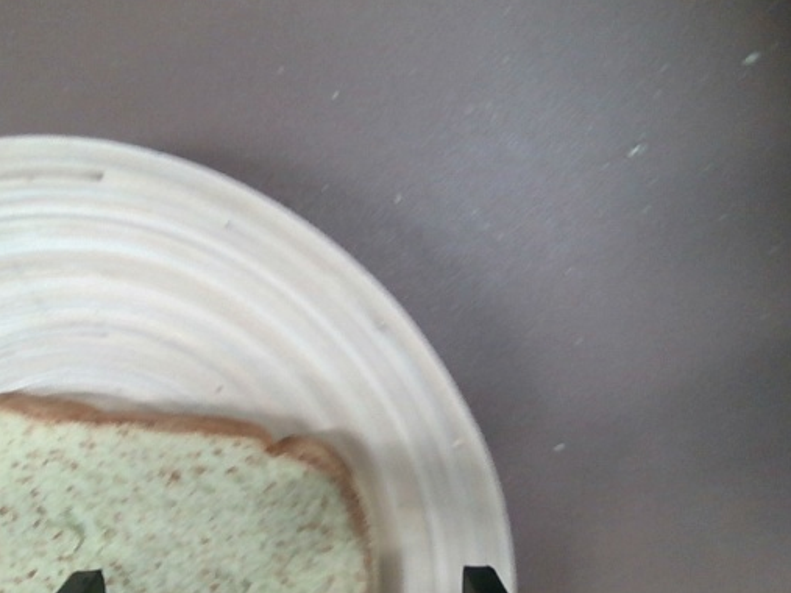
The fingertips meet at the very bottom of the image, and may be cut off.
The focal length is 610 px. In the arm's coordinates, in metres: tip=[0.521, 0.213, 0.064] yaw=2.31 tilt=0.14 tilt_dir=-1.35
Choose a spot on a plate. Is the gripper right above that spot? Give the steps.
Plate: at (46, 264)
Where the gripper would land: (300, 547)
Error right in the image ≈ -0.086 m
Error up in the image ≈ 0.090 m
Image right, in the arm's axes = (cos(yaw), sin(yaw)) = (cos(2.31), sin(2.31)) = (-0.674, 0.739)
Image up, in the arm's axes = (-sin(yaw), cos(yaw)) = (-0.739, -0.674)
Move = error right · image right + error up · image up = -0.086 · (-0.674, 0.739) + 0.090 · (-0.739, -0.674) = (-0.009, -0.124) m
Target = tip + move = (0.521, 0.213) + (-0.009, -0.124) = (0.512, 0.089) m
Distance to move = √((-0.009)² + (-0.124)²) = 0.124 m
Lined up (within 0.02 m)? 0.124 ≥ 0.02, so no
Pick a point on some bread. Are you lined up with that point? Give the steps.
Bread: at (230, 537)
Where the gripper would land: (300, 547)
Error right in the image ≈ -0.023 m
Error up in the image ≈ 0.002 m
Image right, in the arm's axes = (cos(yaw), sin(yaw)) = (cos(2.31), sin(2.31)) = (-0.674, 0.739)
Image up, in the arm's axes = (-sin(yaw), cos(yaw)) = (-0.739, -0.674)
Move = error right · image right + error up · image up = -0.023 · (-0.674, 0.739) + 0.002 · (-0.739, -0.674) = (0.014, -0.018) m
Target = tip + move = (0.521, 0.213) + (0.014, -0.018) = (0.535, 0.195) m
Distance to move = √(0.014² + (-0.018)²) = 0.023 m
Lined up (within 0.02 m)? 0.023 ≥ 0.02, so no
